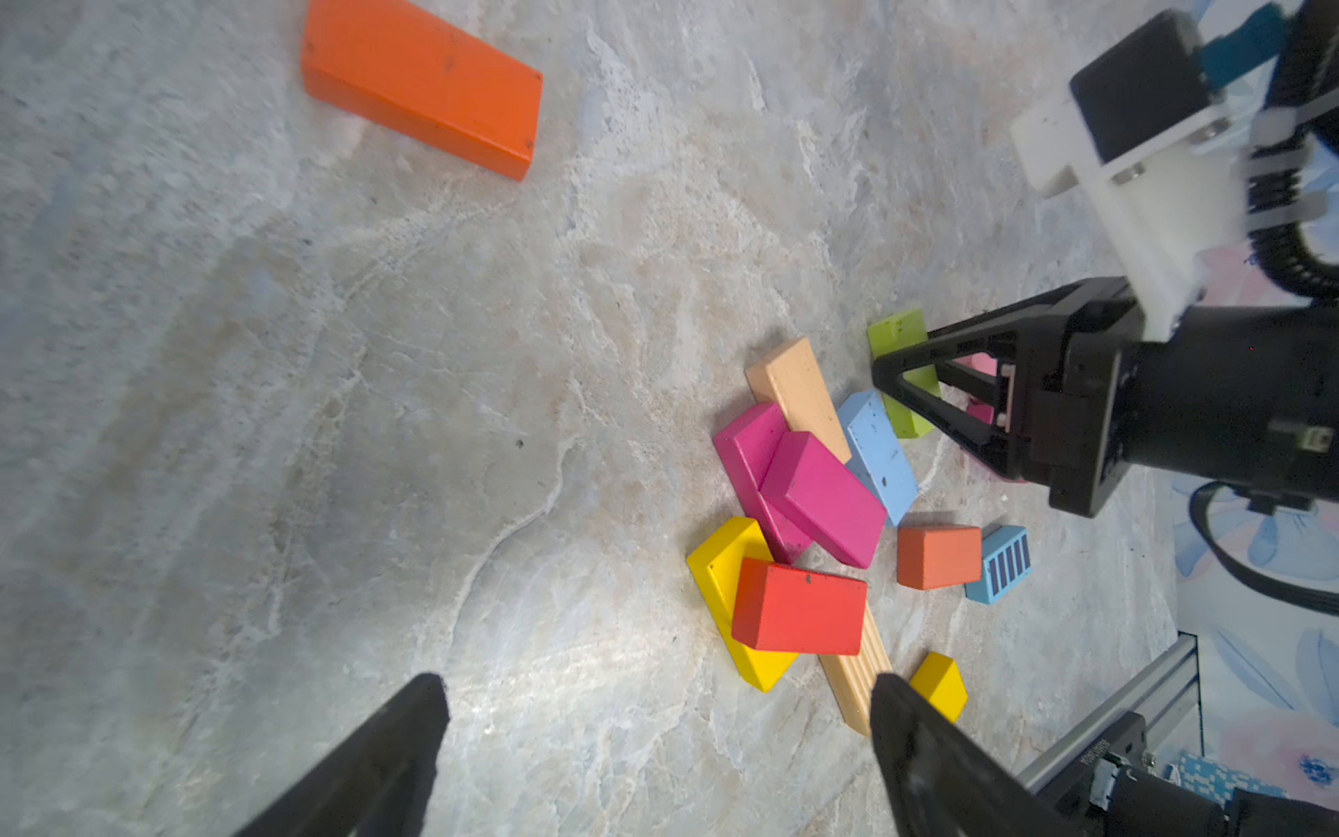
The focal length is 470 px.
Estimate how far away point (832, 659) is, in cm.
21.9
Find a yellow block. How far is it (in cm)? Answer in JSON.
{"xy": [736, 542], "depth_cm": 18.5}
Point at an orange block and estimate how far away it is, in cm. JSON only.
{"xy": [392, 65], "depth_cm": 13.0}
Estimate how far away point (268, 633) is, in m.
0.124
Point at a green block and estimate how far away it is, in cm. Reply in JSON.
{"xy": [895, 333], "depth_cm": 24.3}
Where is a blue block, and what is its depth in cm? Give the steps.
Location: (881, 466)
Endpoints: (849, 397), (901, 519)
Apparent size = √((901 - 849)² + (519 - 397)²) = 133 px
True size ≈ 6.5 cm
Distance = focal length × true size / apparent size = 470 × 6.5 / 133 = 23.0 cm
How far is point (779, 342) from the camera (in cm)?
22.1
